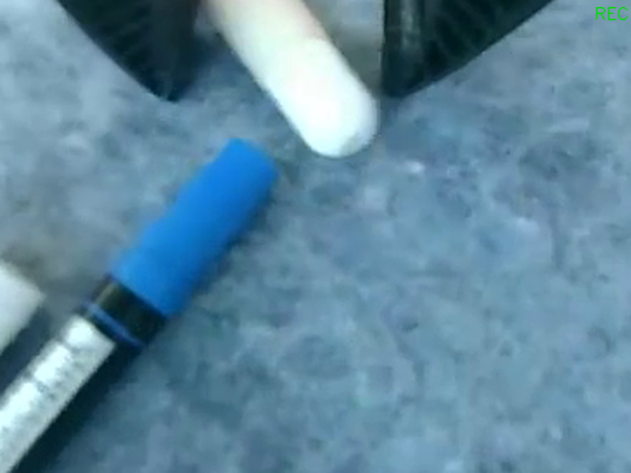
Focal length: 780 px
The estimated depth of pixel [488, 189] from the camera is 0.122 metres.
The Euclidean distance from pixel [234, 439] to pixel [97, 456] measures 0.019 metres.
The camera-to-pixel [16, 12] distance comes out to 0.128 metres.
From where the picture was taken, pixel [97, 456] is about 0.109 metres away.
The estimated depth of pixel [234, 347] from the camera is 0.114 metres.
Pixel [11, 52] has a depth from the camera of 0.126 metres.
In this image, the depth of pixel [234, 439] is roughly 0.110 metres.
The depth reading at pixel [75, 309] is 0.114 metres.
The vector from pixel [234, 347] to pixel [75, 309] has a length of 0.024 metres.
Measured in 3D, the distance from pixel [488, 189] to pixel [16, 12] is 0.082 metres.
